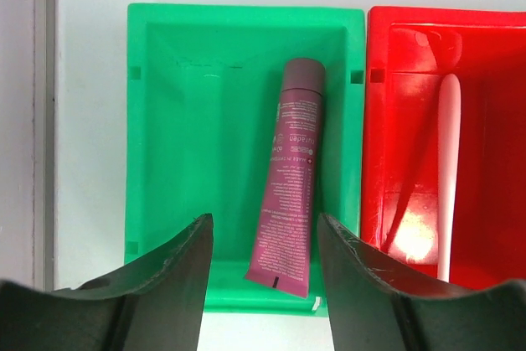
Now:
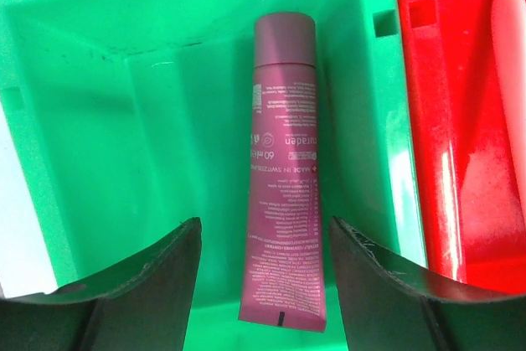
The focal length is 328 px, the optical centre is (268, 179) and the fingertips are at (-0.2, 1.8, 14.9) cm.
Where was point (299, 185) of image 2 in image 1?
[296, 170]
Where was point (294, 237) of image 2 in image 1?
[290, 210]
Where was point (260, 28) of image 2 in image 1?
[290, 65]
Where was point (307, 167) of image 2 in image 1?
[304, 158]
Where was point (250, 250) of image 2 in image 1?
[261, 220]
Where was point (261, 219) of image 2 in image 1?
[271, 196]
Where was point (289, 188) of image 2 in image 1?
[289, 171]
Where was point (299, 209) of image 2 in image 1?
[294, 188]
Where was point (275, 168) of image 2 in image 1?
[282, 158]
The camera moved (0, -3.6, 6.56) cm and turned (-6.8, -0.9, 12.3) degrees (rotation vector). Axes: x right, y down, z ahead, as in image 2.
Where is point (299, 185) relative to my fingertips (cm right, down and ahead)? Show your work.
Match in image 1: (296, 170)
Lens distortion: small
Without the rotation = (296, 170) rotated by (6.8, 0.9, -12.3) degrees = (295, 125)
Parallax in y = 125 - 185 = -60 px
Pixels from centre = 125 - 179 = -54 px
Depth = (focal length * move down - pixels from centre * move ahead) / parallax = (328 * (-3.6) - (-54) * 6.56) / (-60) = (-1180.8 - (-354.24)) / (-60) = -826.56 / (-60) = 13.8 cm
Right of the camera = (x - centre x) * depth / focal length = (299 - 268) * 13.8 / 328 = 1.3 cm
Down from the camera = (y - centre y) * depth / focal length = (185 - 179) * 13.8 / 328 = 0.3 cm
From the fingertips = (right, down, depth) - fingertips = (1.3, 0.3, 13.8) - (-0.2, 1.8, 14.9) = (1.5, -1.5, -1.1) cm
Between the fingers? no
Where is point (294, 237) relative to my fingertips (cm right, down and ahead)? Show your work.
Match in image 1: (290, 210)
Lens distortion: small
Without the rotation = (290, 210) rotated by (6.8, 0.9, -12.3) degrees = (297, 165)
Parallax in y = 165 - 237 = -72 px
Pixels from centre = 165 - 179 = -14 px
Depth = (focal length * move down - pixels from centre * move ahead) / parallax = (328 * (-3.6) - (-14) * 6.56) / (-72) = (-1180.8 - (-91.84)) / (-72) = -1088.96 / (-72) = 15.1 cm
Right of the camera = (x - centre x) * depth / focal length = (294 - 268) * 15.1 / 328 = 1.2 cm
Down from the camera = (y - centre y) * depth / focal length = (237 - 179) * 15.1 / 328 = 2.7 cm
From the fingertips = (right, down, depth) - fingertips = (1.2, 2.7, 15.1) - (-0.2, 1.8, 14.9) = (1.4, 0.9, 0.2) cm
Between the fingers? yes
